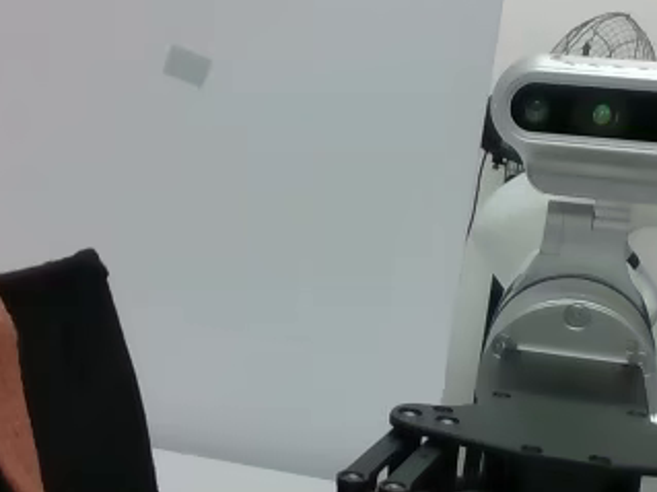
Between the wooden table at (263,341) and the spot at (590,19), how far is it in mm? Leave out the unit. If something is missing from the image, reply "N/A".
N/A
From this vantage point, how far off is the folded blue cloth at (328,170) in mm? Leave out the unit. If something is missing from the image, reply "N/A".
N/A
